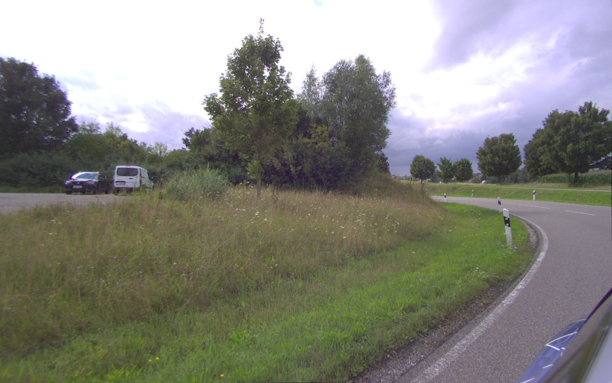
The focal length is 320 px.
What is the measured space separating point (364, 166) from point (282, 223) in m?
16.9

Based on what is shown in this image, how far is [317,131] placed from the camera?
22433mm

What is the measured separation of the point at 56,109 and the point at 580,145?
189ft

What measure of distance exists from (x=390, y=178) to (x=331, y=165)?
581cm

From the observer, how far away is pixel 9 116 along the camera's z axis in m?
26.9

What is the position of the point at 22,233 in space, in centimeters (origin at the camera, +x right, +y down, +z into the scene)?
(-469, 74, 532)

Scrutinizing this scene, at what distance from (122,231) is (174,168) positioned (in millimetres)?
21631

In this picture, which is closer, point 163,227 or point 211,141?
point 163,227

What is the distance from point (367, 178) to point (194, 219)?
16.7 m

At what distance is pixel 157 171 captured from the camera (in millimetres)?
27085

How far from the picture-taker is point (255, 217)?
28.2ft

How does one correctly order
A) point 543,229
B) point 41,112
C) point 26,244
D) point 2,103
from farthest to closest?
point 41,112
point 2,103
point 543,229
point 26,244

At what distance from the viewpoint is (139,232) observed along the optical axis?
6.51 meters

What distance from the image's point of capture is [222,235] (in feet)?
22.5

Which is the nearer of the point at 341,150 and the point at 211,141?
the point at 341,150

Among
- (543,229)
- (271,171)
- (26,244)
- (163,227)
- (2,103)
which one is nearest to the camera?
(26,244)

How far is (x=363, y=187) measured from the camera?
2144cm

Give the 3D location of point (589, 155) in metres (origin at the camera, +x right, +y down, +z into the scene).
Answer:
(35.11, -3.75, 38.61)

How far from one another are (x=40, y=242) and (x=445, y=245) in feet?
30.9

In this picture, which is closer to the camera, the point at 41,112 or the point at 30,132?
the point at 30,132

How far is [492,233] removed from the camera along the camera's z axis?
10992 millimetres

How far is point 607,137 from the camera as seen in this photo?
3817 centimetres

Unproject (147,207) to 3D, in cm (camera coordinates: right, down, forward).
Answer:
(-380, 47, 779)
